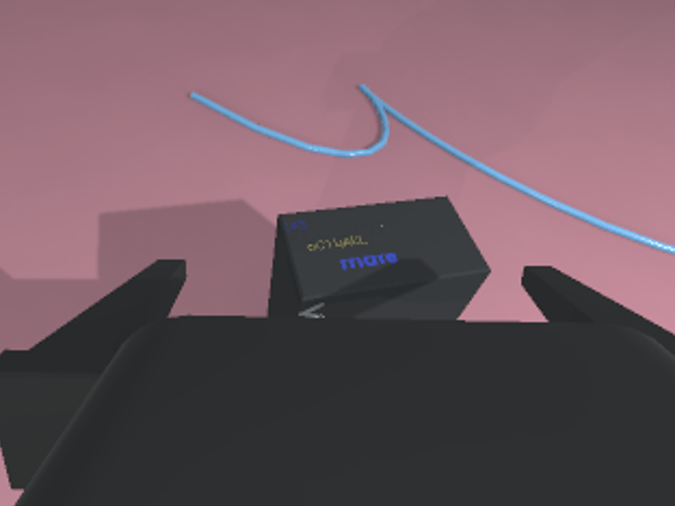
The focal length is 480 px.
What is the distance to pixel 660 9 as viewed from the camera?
53.3 cm

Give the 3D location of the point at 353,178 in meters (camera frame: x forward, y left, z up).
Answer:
(0.288, -0.009, 0.046)

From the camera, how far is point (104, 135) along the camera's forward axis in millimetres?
276

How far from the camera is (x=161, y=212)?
0.248 m

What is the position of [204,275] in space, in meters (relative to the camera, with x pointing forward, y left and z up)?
(0.230, 0.065, -0.010)

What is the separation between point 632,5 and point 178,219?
0.558 metres

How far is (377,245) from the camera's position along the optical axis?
0.149 meters

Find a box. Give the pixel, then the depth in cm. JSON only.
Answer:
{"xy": [375, 262], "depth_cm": 14.5}

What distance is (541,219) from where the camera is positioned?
0.962 ft

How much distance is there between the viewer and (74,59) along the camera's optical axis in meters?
0.316

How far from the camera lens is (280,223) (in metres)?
0.149

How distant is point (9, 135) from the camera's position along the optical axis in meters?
0.263
